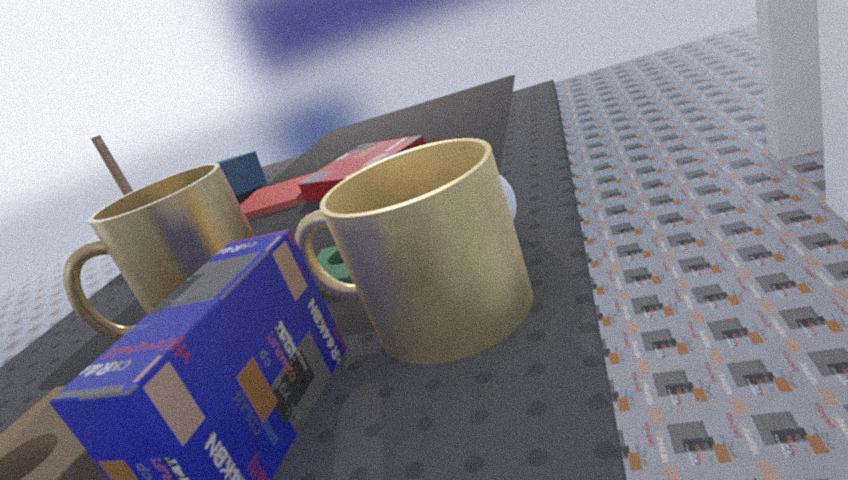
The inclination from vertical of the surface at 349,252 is 1 deg.
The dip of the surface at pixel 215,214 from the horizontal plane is 90 deg.
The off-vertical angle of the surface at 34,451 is 0 deg.
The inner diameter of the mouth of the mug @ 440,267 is 8.8 cm.
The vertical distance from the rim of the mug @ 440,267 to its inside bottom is 8.3 cm.
